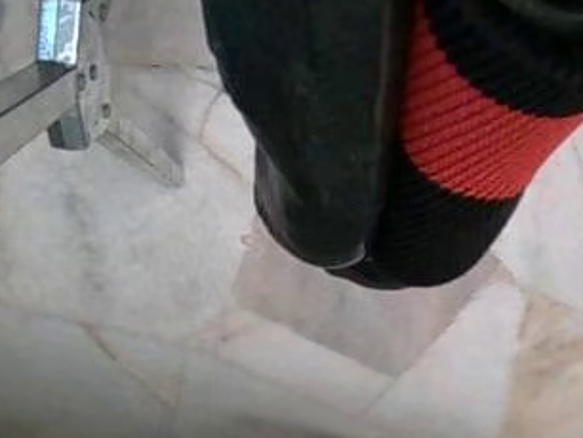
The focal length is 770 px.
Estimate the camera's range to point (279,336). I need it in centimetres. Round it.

84 cm

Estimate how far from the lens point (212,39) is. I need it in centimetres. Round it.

7 cm

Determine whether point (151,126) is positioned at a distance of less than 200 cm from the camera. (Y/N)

Y

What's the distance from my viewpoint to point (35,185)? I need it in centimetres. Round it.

84 cm

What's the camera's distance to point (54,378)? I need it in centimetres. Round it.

90 cm

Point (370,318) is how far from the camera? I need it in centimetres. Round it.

81 cm

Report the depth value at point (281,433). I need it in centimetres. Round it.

92 cm

